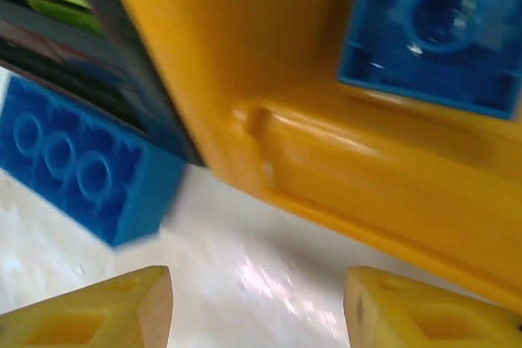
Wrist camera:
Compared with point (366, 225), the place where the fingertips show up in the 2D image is lower.
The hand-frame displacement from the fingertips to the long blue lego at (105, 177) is 1.8 in to the left, 0.4 in up and 1.3 in forward.
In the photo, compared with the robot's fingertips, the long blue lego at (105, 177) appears higher.
